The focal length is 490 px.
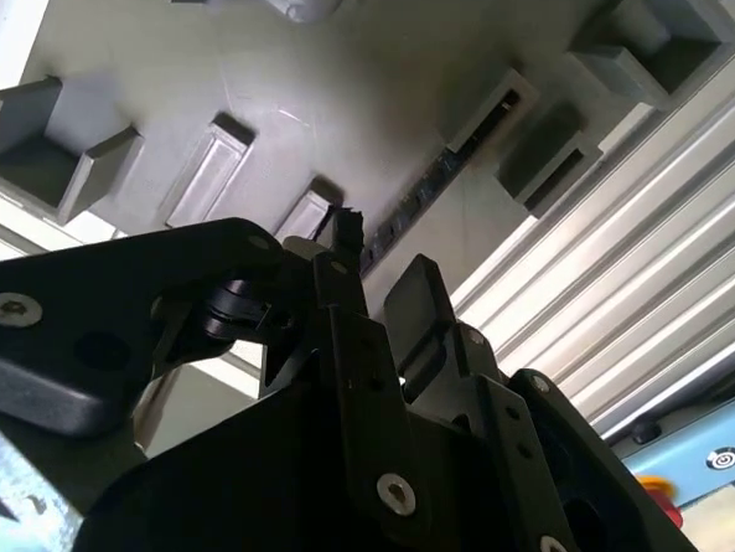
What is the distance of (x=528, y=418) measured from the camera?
0.09m

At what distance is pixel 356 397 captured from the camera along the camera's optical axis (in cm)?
7.5

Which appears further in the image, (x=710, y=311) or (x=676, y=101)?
(x=710, y=311)

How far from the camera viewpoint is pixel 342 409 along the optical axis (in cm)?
7.2

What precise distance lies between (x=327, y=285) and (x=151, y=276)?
0.125 feet

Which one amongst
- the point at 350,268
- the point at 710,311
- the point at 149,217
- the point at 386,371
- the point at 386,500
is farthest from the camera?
the point at 710,311

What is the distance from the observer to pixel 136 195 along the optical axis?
216 mm

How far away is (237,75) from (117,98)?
0.05 metres

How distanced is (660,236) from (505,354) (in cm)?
9.8

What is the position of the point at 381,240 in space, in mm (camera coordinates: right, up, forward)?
(6, 16, 220)

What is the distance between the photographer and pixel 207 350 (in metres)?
0.10

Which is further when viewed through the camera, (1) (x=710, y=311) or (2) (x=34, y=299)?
(1) (x=710, y=311)

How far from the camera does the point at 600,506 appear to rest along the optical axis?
8.9cm

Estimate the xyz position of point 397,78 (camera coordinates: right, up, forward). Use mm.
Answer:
(12, 79, 196)

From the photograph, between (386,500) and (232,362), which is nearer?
(386,500)

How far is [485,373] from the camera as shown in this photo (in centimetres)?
10.7

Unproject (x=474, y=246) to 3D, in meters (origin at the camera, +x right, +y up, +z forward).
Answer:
(0.050, 0.014, 0.233)

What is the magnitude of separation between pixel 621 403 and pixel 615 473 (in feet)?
0.76

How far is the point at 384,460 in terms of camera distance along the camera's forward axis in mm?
67

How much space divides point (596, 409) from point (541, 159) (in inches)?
6.94

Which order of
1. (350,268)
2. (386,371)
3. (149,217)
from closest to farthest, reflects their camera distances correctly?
(386,371)
(350,268)
(149,217)

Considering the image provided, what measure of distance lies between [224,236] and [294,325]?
0.02 meters

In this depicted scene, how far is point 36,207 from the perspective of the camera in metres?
0.18
